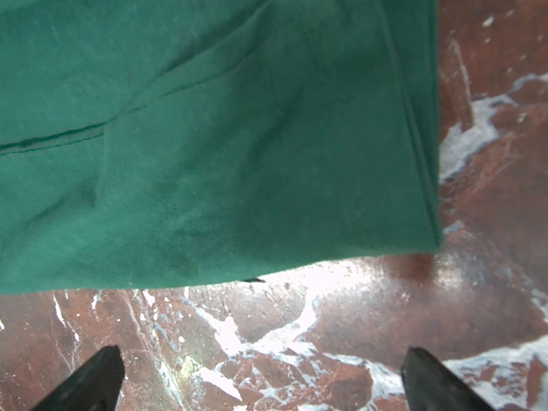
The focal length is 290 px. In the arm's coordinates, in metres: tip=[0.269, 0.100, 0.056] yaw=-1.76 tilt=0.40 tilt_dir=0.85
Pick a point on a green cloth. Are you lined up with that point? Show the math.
Green cloth: at (150, 110)
Spot straight below the gripper: (289, 280)
Offset right in the image ≈ -0.056 m
Offset up in the image ≈ 0.073 m
Image right, in the arm's axes = (cos(yaw), sin(yaw)) = (cos(-1.76), sin(-1.76)) = (-0.188, -0.982)
Image up, in the arm's axes = (-sin(yaw), cos(yaw)) = (0.982, -0.188)
Move = offset right × image right + offset up × image up = -0.056 × (-0.188, -0.982) + 0.073 × (0.982, -0.188) = (0.082, 0.041) m
New position = tip + move = (0.269, 0.100) + (0.082, 0.041) = (0.351, 0.141) m
Length of the move = √(0.082² + 0.041²) = 0.092 m
Lined up (within 0.02 m)? 0.092 ≥ 0.02, so no
